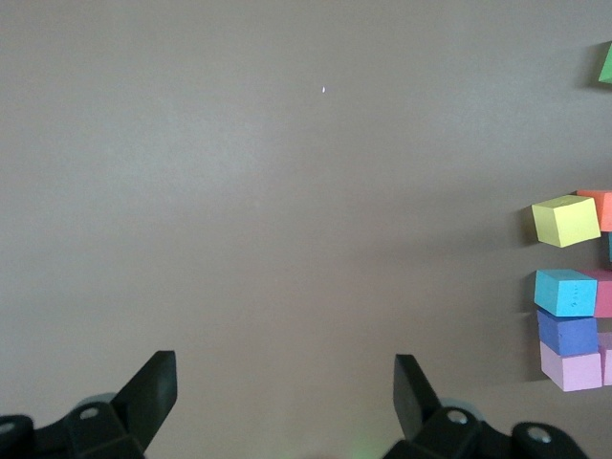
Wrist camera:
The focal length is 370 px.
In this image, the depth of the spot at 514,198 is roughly 60.8cm.
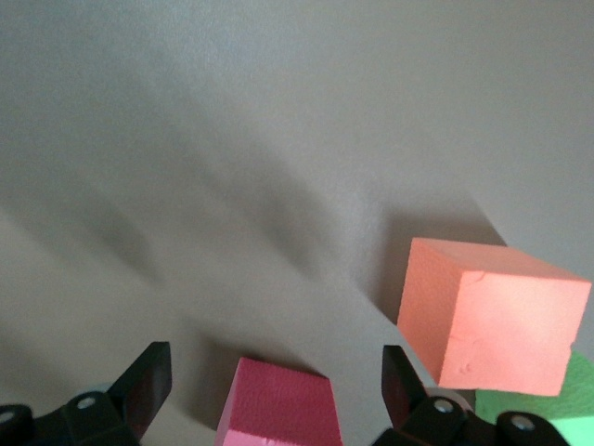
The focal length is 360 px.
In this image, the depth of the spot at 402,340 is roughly 22.7cm.
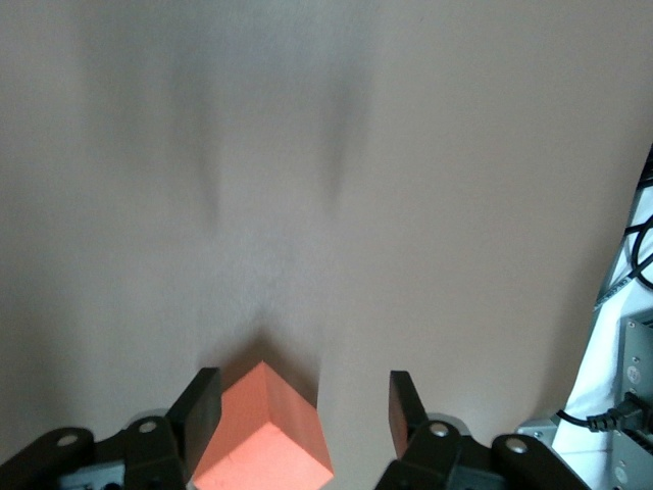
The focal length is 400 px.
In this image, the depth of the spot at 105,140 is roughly 21.2cm.
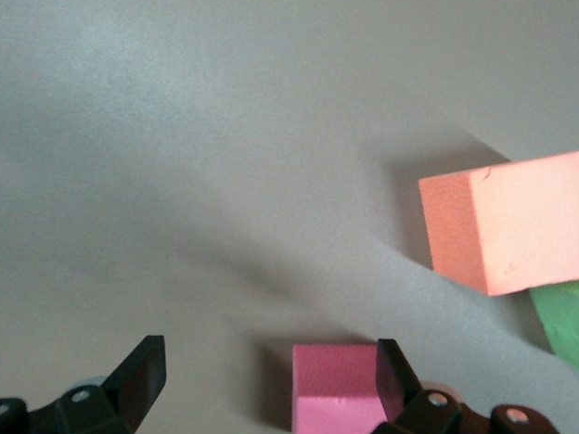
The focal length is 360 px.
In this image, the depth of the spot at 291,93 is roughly 21.6cm.
